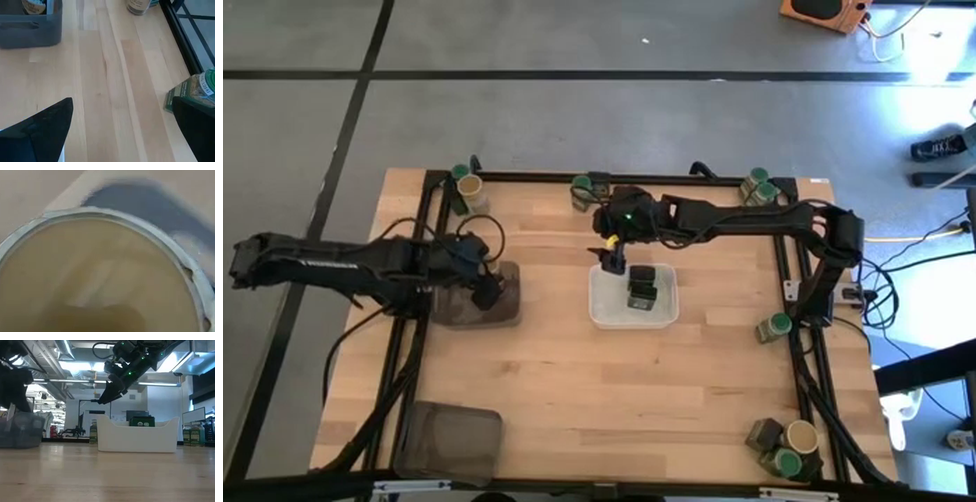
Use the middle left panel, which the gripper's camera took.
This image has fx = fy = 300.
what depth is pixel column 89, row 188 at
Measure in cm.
About 21.7 cm
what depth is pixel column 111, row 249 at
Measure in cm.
About 8.7 cm
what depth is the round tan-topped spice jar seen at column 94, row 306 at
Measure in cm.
About 8.7 cm
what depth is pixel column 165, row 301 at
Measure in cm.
About 8.5 cm
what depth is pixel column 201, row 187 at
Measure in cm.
About 24.3 cm
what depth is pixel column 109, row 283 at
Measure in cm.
About 8.7 cm
